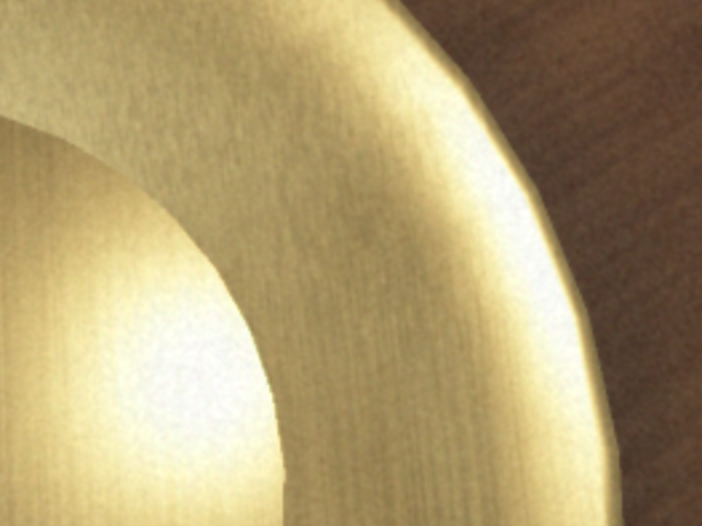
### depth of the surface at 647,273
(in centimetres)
approx. 18.5 centimetres

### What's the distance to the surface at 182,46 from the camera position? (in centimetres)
approx. 16.9 centimetres

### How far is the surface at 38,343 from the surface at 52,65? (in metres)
approx. 0.046 metres

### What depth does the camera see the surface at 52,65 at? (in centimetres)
approx. 17.1 centimetres

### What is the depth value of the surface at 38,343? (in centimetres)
approx. 17.1 centimetres

